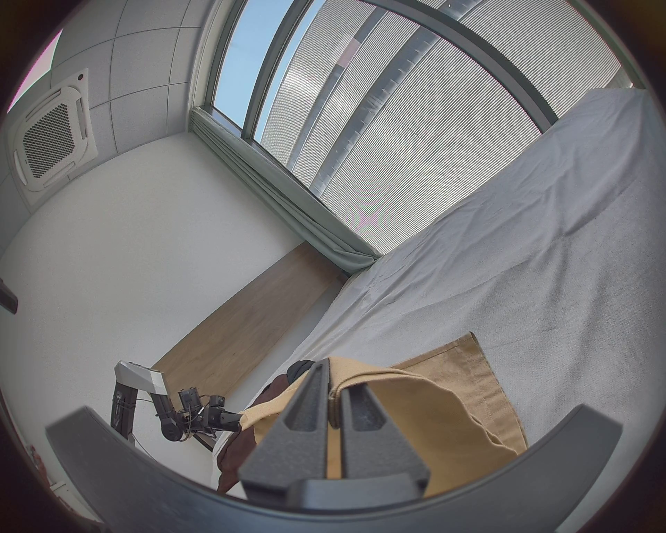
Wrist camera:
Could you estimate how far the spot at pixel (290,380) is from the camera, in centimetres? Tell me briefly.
51.4 cm, roughly.
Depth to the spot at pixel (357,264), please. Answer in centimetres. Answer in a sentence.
The camera is 125.0 cm from the spot at pixel (357,264).
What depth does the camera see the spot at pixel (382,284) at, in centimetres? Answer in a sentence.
The camera is 74.7 cm from the spot at pixel (382,284).
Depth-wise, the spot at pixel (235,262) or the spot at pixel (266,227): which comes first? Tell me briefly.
Should be the spot at pixel (235,262).
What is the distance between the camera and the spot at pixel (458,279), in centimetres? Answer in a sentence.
The depth is 35.3 cm.
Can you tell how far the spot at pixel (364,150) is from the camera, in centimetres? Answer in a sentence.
The spot at pixel (364,150) sits about 97.1 cm away.
